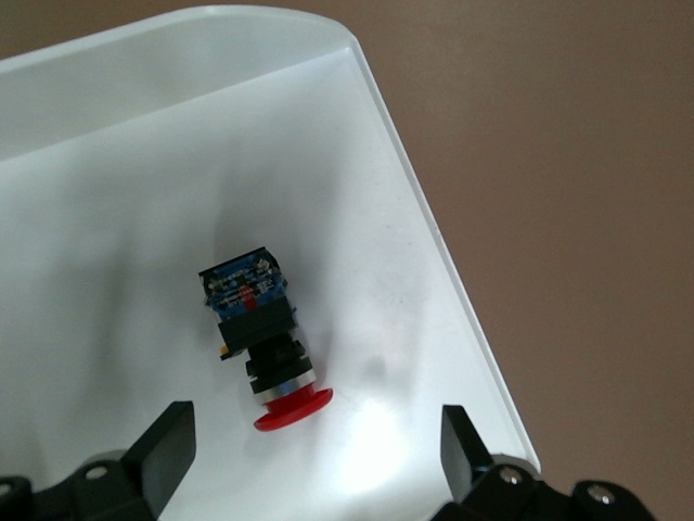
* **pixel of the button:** (261,338)
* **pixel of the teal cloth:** not visible
